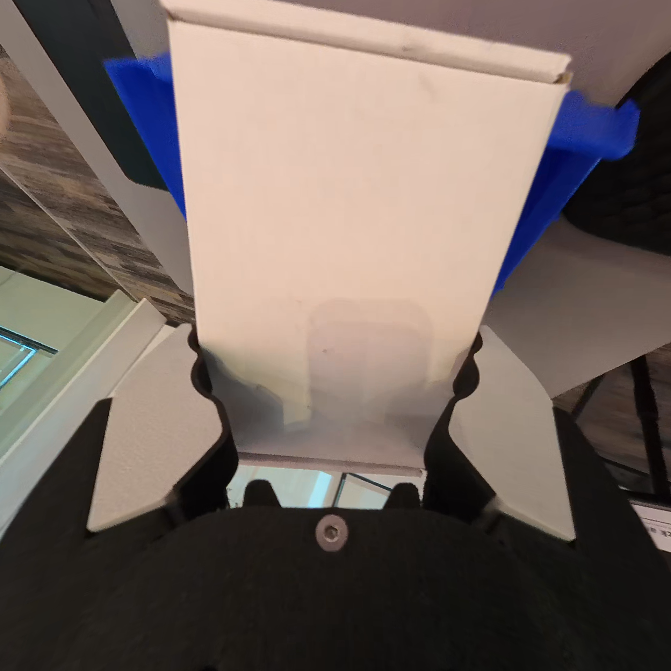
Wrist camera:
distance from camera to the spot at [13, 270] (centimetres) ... 380.2
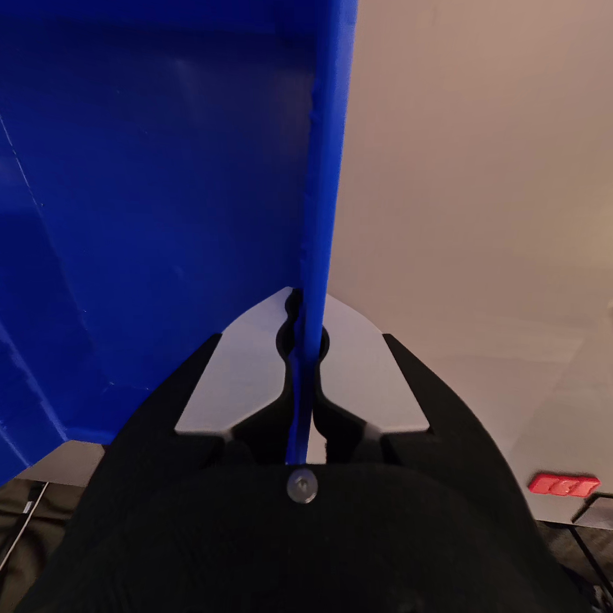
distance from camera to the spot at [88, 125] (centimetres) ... 15.4
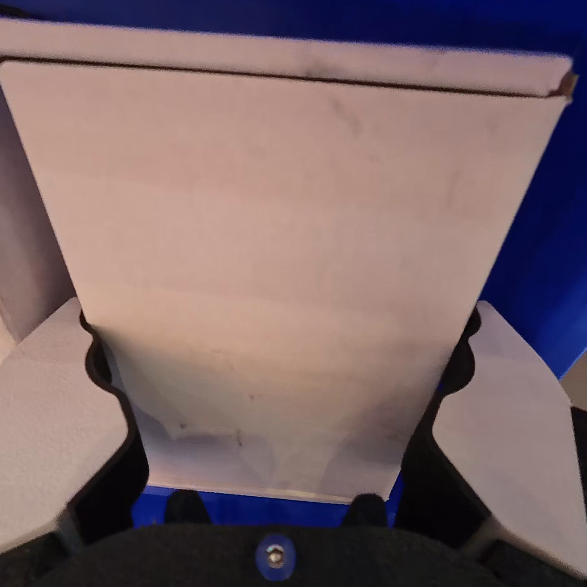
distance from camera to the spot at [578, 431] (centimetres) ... 7.4
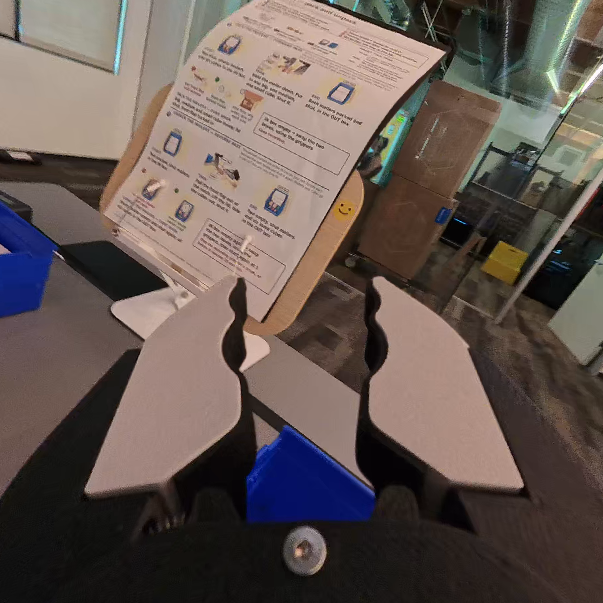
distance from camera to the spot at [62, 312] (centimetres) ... 53.0
